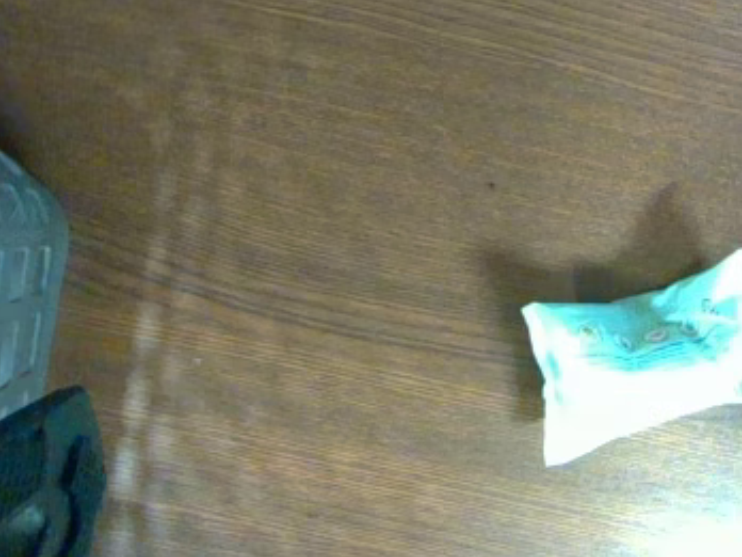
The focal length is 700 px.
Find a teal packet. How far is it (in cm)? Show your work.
Pixel: (653, 357)
Endpoints: (628, 297), (664, 422)
Size in the image = √((664 − 628)² + (422 − 297)²) = 130 px
Physical size ≈ 6.6 cm
Depth = focal length × physical size ÷ size in the image = 700 × 6.6 ÷ 130 = 35.5 cm
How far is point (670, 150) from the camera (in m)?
0.386
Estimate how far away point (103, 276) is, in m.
0.365
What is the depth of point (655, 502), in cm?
37.4
